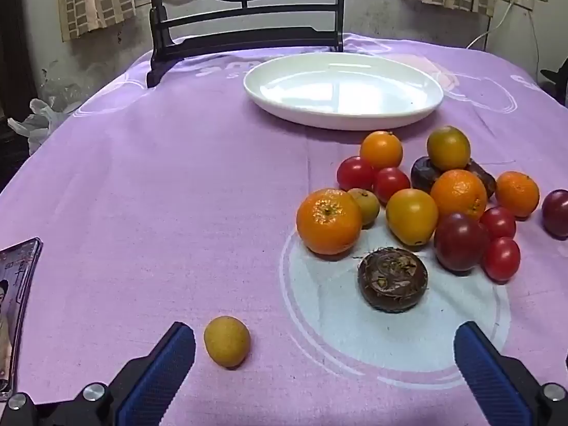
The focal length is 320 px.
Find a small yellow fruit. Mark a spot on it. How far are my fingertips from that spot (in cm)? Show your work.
Where the fingertips would meet: at (322, 320), depth ~ 13.1 cm
Small yellow fruit: at (227, 341), depth ~ 14.9 cm
Forward = object depth - fingertip depth = 14.9 - 13.1 = 1.8 cm
Right of the fingertips ~ -4.8 cm
Down from the fingertips ~ 1.7 cm
Total distance = sqrt(forward**2 + right**2 + down**2) = sqrt(1.8**2 + (-4.8)**2 + 1.7**2) = 5.4 cm
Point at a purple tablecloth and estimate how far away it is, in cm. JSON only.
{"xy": [164, 187], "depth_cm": 26.0}
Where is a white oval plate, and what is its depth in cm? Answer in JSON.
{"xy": [343, 91], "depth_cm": 39.6}
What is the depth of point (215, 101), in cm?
38.0
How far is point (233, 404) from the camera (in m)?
0.144
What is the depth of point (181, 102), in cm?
38.3
